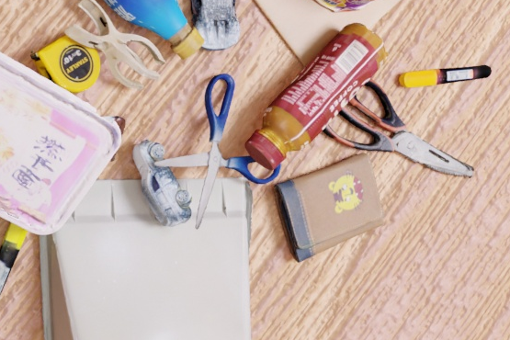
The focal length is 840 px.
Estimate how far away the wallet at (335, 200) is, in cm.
91.0
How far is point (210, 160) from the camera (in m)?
0.833
